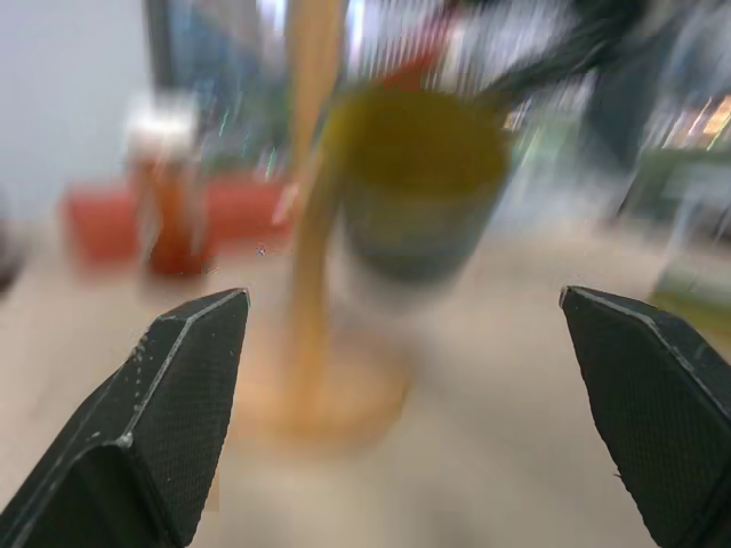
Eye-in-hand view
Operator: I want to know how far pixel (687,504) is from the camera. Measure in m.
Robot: Roughly 0.063 metres from the viewpoint.
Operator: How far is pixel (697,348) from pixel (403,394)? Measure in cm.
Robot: Looks like 20.5 centimetres.
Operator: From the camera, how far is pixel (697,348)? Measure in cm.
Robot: I'd estimate 6.7 centimetres.
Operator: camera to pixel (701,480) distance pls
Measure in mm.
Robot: I'd say 60 millimetres.
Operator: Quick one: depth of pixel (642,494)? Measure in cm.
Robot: About 7.2 centimetres from the camera.
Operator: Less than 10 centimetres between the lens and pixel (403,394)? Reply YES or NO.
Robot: NO
